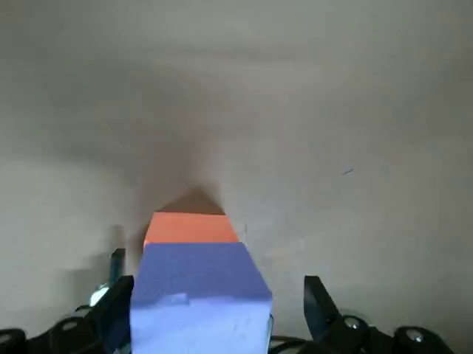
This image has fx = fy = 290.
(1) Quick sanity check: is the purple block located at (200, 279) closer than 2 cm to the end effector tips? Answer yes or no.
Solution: no
